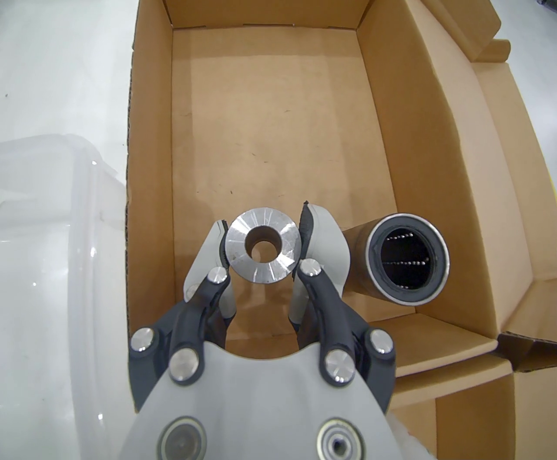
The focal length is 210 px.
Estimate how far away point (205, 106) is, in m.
0.19
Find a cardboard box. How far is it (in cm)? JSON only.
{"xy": [360, 109], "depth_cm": 20.7}
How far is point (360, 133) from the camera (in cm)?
20.3
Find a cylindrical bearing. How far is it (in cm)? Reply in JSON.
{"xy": [256, 225], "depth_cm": 10.8}
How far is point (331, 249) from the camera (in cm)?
10.0
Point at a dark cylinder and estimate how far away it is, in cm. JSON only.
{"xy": [399, 256], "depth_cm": 13.8}
